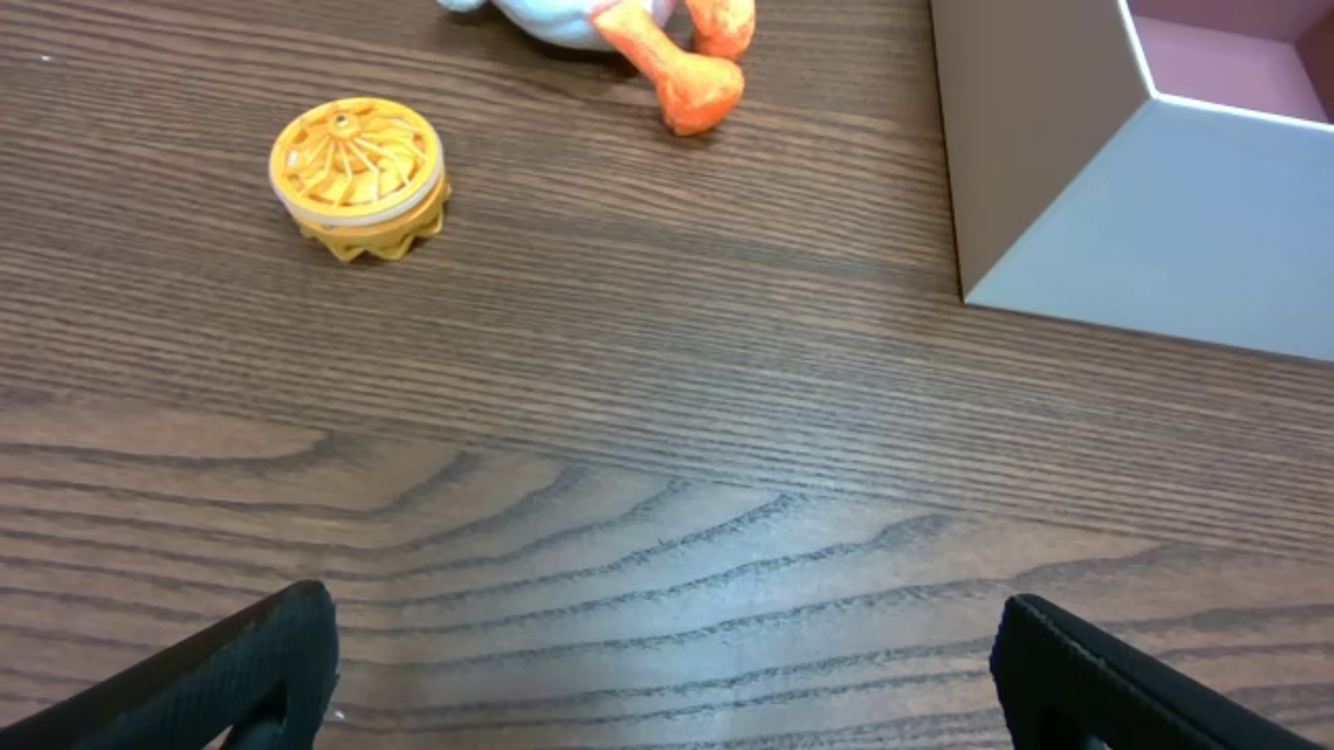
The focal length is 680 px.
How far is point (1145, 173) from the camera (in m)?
0.183
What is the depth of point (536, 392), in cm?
20.6
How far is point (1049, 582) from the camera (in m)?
0.198
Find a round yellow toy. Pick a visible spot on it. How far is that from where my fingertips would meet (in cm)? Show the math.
Where the fingertips would meet: pixel (663, 616), depth: about 9.5 cm
Round yellow toy: pixel (359, 178), depth: about 20.2 cm
Forward = object depth - fingertip depth = 20.2 - 9.5 = 10.7 cm
Right of the fingertips: about -9.2 cm
Down from the fingertips: about -9.3 cm
Distance = sqrt(forward^2 + right^2 + down^2) = sqrt(10.7^2 + (-9.2)^2 + (-9.3)^2) = 16.9 cm
